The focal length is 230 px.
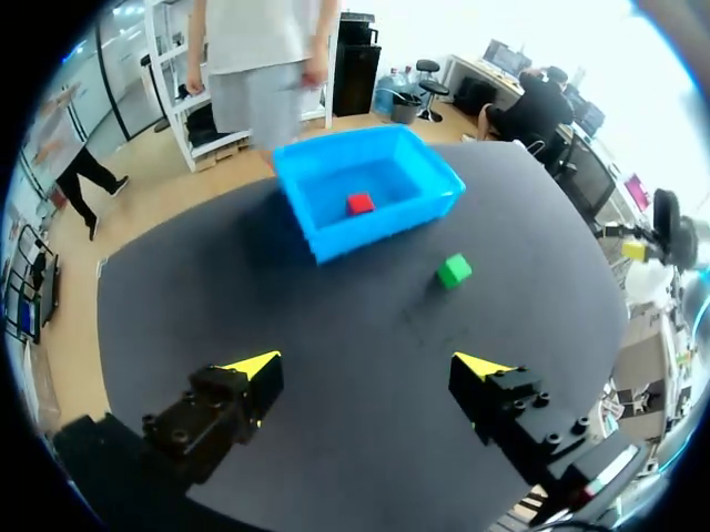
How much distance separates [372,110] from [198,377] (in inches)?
90.32

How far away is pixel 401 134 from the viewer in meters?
0.350

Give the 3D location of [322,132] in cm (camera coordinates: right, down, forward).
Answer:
(-32.8, -105.7, 153.0)

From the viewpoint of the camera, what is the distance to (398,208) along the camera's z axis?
258mm

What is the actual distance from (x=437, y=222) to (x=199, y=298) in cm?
36.3

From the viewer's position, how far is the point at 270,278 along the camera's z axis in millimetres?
276

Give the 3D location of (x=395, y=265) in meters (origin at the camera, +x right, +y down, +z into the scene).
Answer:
(0.039, -0.008, 0.304)

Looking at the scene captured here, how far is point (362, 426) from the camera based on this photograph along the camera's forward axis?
0.704 ft

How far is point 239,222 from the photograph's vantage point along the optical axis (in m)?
0.305

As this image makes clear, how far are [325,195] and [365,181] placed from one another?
73 mm

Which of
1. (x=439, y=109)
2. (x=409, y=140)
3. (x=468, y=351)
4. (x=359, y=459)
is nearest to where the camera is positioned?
(x=359, y=459)

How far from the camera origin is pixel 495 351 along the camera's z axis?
0.268 m

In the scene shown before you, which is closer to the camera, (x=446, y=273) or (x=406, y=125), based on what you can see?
(x=446, y=273)

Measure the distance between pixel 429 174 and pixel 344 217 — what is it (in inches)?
6.05

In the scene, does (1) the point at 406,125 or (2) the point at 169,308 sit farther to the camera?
(1) the point at 406,125

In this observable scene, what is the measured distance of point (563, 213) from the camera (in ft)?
1.467

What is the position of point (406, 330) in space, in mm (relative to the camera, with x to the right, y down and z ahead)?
(49, 70, 268)

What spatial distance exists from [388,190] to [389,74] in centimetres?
193.6

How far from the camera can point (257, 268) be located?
0.279 meters

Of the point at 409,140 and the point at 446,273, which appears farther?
the point at 409,140

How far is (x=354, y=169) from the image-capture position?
36.7 centimetres

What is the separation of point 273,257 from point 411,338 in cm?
20.0

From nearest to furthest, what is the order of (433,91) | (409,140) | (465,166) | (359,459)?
(359,459), (409,140), (465,166), (433,91)
